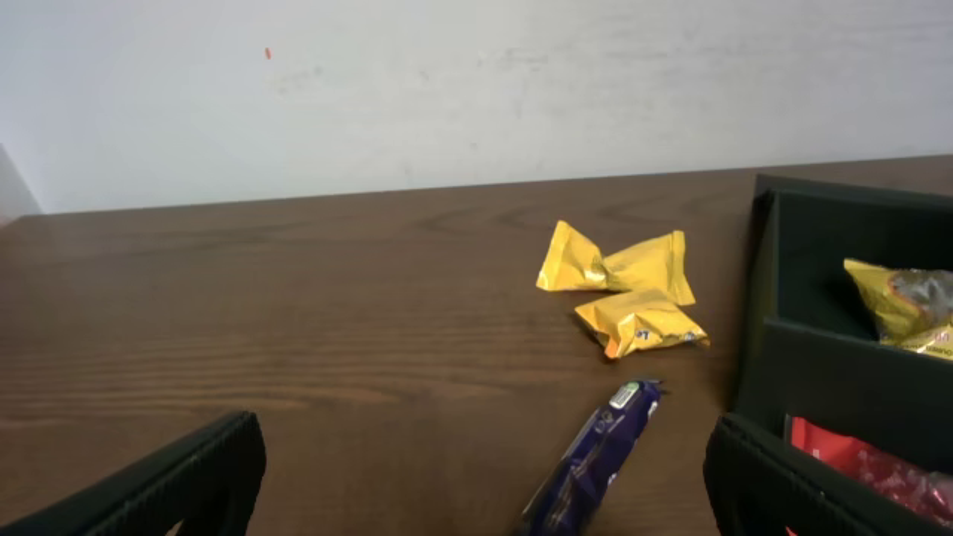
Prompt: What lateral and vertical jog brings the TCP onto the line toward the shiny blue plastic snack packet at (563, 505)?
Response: 0.038 meters right, 0.117 meters down

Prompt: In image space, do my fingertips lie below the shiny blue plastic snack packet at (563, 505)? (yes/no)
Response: no

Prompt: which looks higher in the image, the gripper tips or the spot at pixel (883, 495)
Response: the gripper tips

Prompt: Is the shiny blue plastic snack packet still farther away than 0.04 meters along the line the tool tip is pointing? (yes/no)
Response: yes

